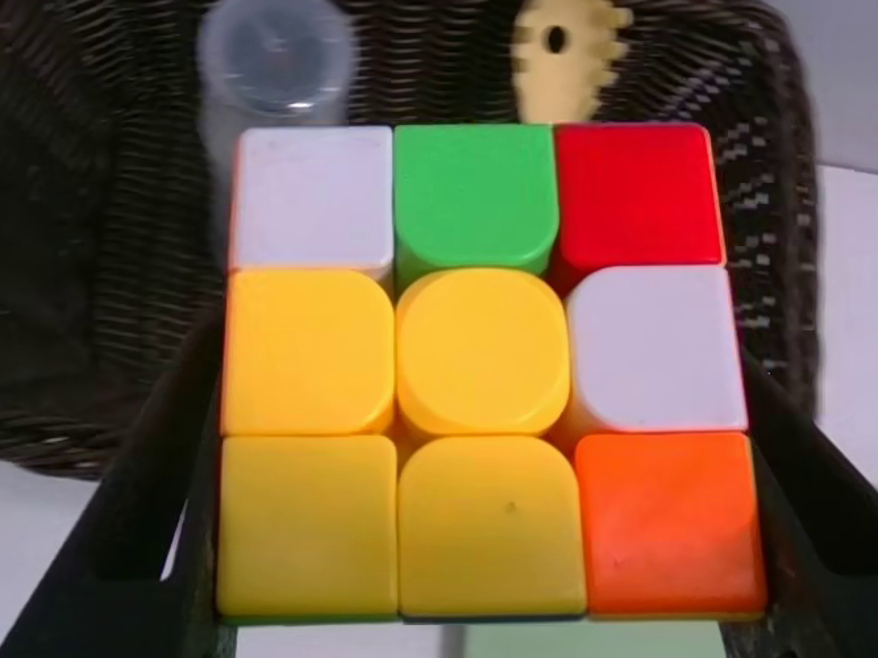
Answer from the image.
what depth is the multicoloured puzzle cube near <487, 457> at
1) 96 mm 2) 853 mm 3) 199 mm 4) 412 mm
1
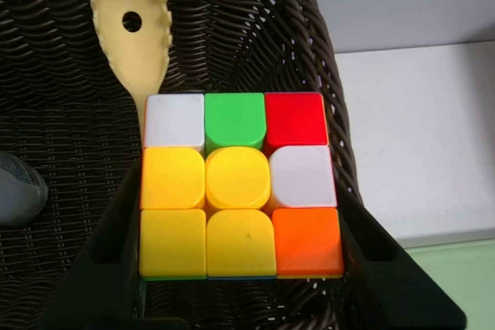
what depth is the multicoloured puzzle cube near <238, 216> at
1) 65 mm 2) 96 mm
2
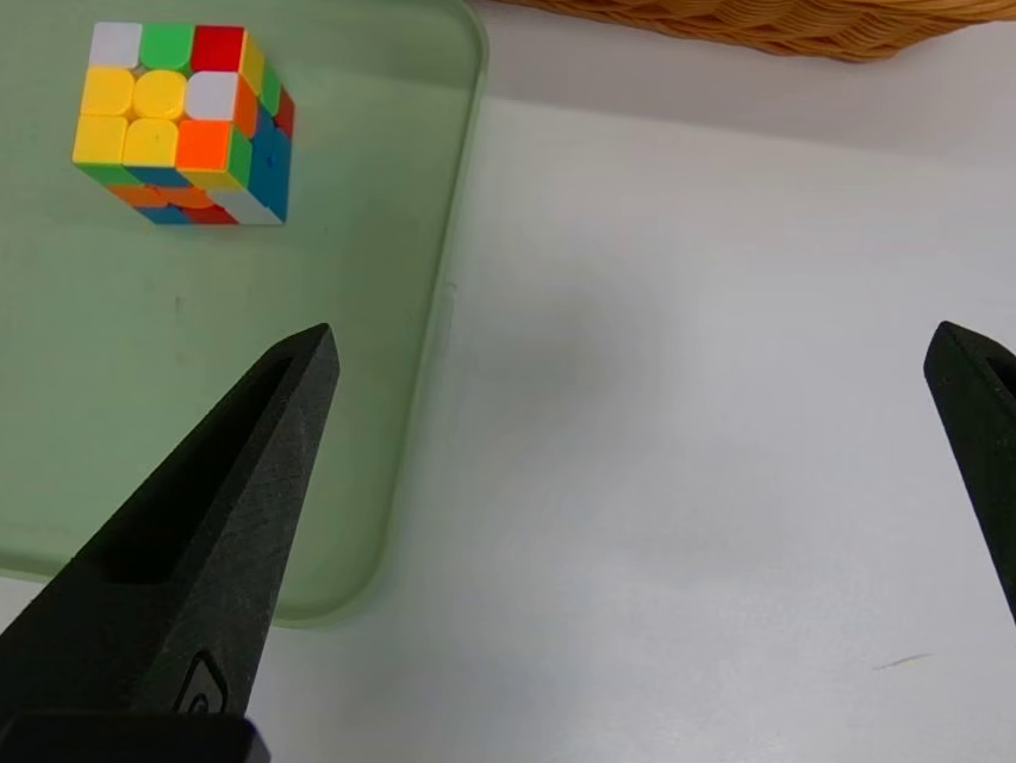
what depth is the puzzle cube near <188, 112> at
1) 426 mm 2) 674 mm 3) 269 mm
3
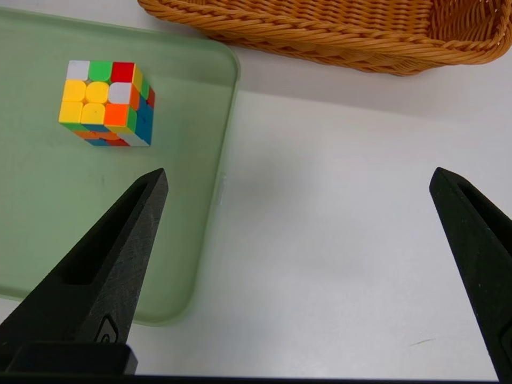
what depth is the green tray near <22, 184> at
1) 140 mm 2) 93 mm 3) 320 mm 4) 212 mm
3
